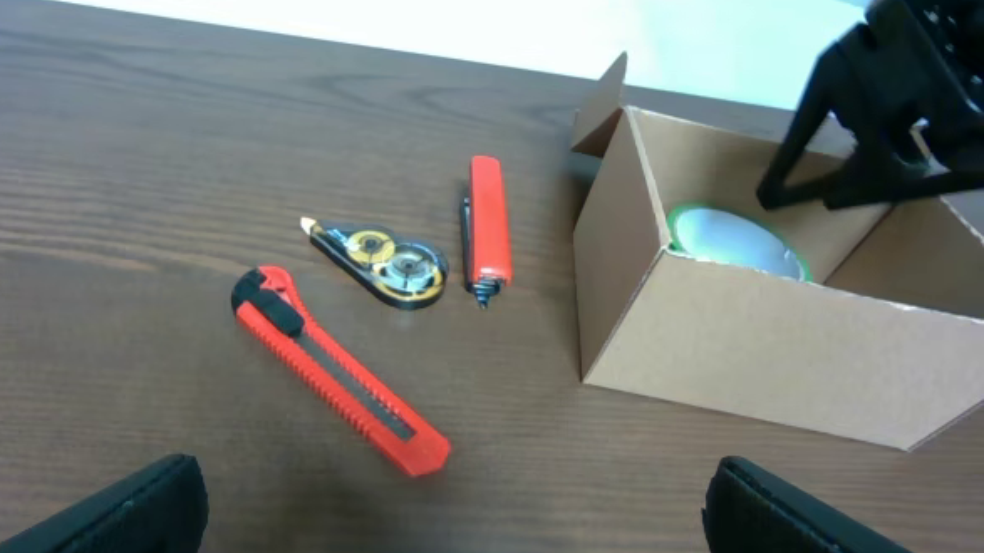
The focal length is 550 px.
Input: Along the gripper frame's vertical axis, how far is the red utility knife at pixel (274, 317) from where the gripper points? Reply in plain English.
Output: The gripper's vertical error to the red utility knife at pixel (274, 317), expressed in its own frame, is 5.9 centimetres down.
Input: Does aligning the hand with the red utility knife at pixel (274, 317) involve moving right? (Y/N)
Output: N.
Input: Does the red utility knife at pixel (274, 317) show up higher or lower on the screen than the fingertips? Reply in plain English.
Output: In the frame, the red utility knife at pixel (274, 317) appears higher than the fingertips.
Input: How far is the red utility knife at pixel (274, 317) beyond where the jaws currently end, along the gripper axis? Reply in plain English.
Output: Depth-wise, along the approach, the red utility knife at pixel (274, 317) lies in front of the fingers by 16.9 centimetres.
